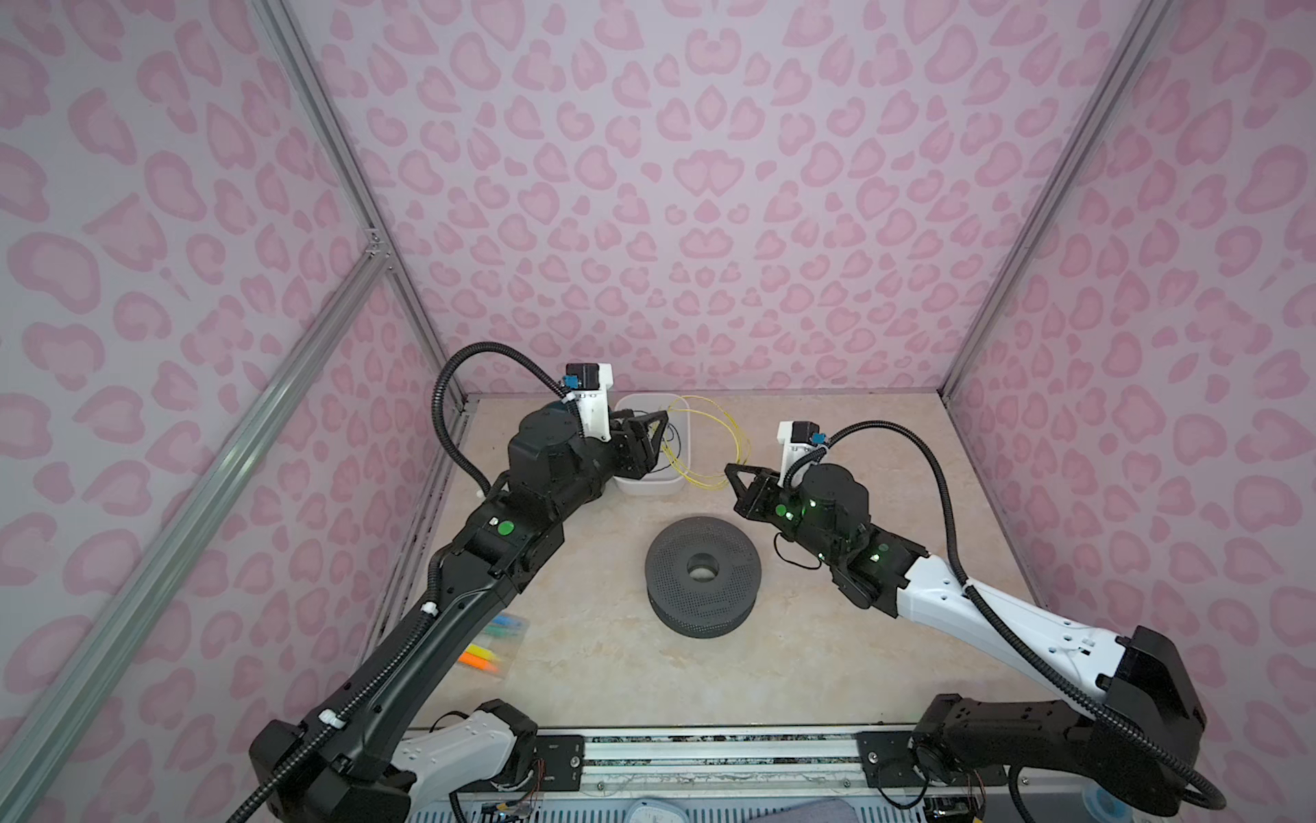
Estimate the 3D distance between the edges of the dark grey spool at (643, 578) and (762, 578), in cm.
20.1
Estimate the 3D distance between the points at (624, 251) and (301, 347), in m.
0.56
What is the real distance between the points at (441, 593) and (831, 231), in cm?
88.9
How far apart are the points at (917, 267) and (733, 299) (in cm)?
36.9
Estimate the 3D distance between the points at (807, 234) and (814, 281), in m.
0.10
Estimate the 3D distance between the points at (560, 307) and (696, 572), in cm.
60.9
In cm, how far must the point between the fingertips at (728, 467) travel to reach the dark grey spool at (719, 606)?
24.3
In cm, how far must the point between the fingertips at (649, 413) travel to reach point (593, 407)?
10.9
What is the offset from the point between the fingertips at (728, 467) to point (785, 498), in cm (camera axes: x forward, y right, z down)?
-9.7, 6.3, 3.4
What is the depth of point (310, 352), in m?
0.74
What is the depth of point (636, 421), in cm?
59.8
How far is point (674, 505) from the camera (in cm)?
103.9
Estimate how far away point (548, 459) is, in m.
0.49
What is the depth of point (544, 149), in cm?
85.4
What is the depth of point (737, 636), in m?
0.87
